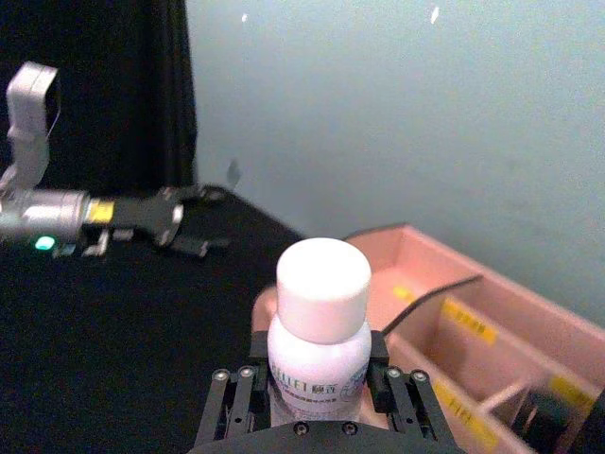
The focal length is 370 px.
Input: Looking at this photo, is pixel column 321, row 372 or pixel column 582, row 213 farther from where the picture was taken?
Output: Pixel column 582, row 213.
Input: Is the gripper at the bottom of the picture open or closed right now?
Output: It is closed around an object it is holding.
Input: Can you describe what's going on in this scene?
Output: A gripper in the foreground is holding a white bottle with a rounded cap above a dark surface. Behind it on the right is a pinkish container split into compartments, and on the left another robot arm reaches in with its own gripper. A pale, plain wall and a dark curtain-like area fill the background.
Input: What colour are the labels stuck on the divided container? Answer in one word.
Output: Yellow
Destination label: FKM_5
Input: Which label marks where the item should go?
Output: The item should go to the place labelled FKM_5.
